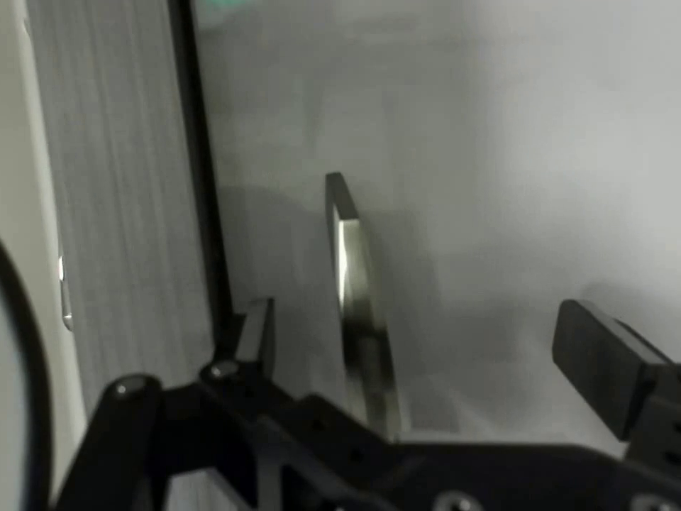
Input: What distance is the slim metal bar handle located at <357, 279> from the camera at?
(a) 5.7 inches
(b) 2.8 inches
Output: (a)
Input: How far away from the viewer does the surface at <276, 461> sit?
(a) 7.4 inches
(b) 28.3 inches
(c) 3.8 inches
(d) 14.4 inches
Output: (c)
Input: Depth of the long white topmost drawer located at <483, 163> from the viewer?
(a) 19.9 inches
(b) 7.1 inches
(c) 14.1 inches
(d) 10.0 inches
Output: (b)
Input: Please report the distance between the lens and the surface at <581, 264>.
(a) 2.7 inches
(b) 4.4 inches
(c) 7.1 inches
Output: (c)
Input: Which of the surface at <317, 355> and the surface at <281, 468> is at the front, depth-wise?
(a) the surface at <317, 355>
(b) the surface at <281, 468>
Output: (b)
